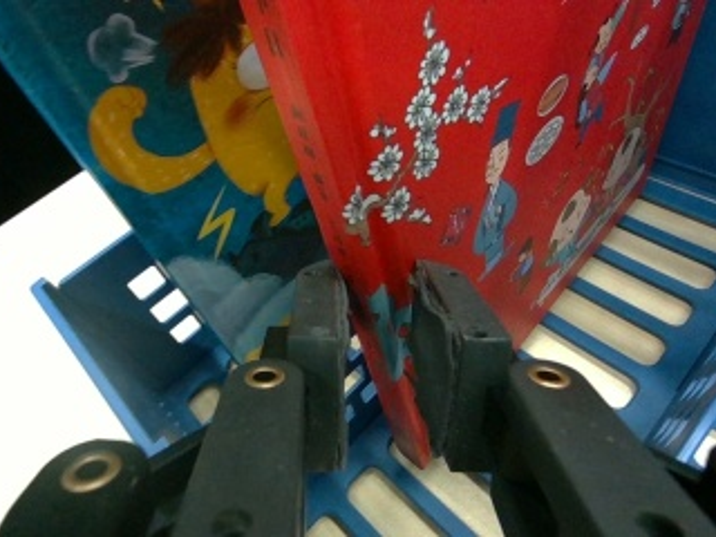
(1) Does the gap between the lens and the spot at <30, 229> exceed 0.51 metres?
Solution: No.
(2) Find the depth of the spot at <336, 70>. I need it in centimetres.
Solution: 6.8 centimetres.
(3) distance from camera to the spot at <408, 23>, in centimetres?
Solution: 7.1 centimetres.
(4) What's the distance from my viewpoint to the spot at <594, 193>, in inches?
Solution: 7.7 inches.
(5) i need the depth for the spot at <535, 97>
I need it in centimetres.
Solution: 11.0 centimetres.
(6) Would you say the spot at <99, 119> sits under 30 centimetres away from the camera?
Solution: Yes.
